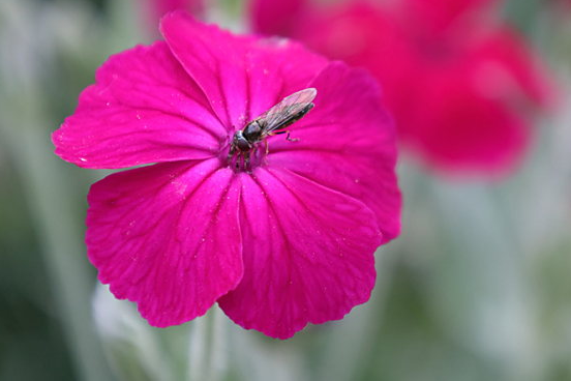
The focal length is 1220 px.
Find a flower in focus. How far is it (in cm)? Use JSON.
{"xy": [220, 202], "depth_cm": 9.6}
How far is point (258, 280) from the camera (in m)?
0.092
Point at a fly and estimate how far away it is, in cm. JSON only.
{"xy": [272, 123], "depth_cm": 9.6}
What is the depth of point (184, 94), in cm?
10.0
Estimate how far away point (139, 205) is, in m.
0.093
